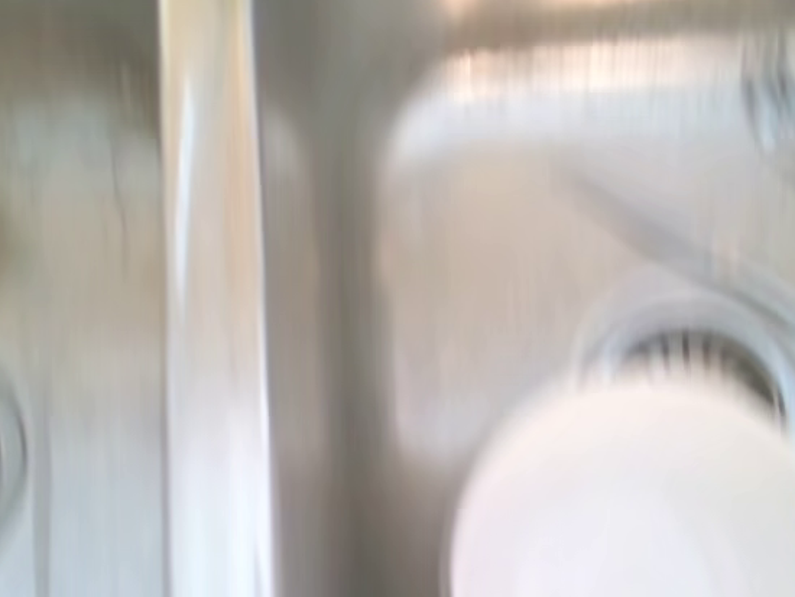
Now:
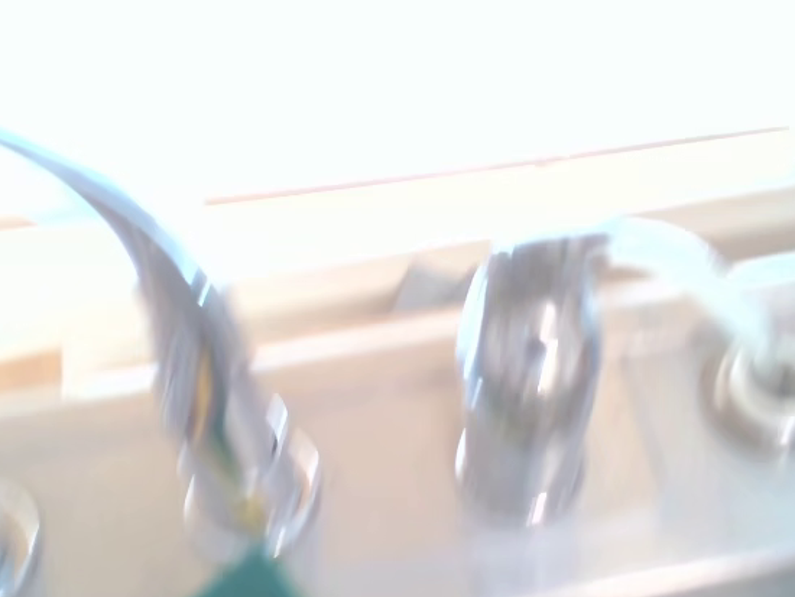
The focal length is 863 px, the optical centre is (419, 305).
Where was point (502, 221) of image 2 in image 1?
out of view
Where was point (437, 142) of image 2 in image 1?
out of view
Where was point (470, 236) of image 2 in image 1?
out of view
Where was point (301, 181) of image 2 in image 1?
out of view
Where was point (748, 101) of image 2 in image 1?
out of view
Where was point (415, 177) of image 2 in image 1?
out of view
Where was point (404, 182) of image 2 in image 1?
out of view
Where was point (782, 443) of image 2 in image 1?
out of view
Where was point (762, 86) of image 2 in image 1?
out of view
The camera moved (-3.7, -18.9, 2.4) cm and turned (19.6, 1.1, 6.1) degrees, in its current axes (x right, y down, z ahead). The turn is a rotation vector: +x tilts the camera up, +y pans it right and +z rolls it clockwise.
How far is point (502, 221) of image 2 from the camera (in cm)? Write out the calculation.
Same point in image 1: out of view, so can't triangulate
Depth by eye ≈ 51.5 cm
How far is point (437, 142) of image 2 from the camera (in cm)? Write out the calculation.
Same point in image 1: out of view, so can't triangulate
Depth by eye ≈ 46.5 cm
